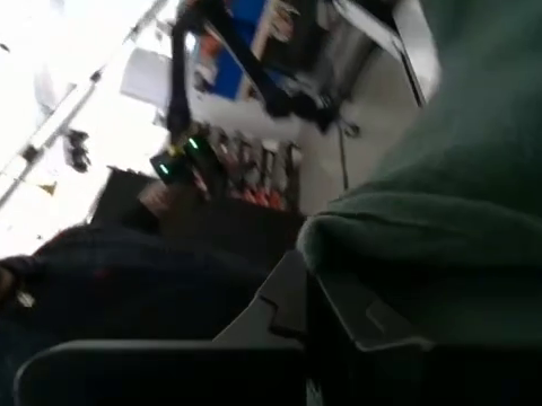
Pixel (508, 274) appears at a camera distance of 105 millimetres.
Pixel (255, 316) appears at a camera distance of 66 millimetres.
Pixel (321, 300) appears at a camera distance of 81 millimetres.
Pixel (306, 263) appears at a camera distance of 94 millimetres.
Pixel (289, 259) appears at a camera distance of 97 millimetres.
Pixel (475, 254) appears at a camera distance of 102 millimetres.
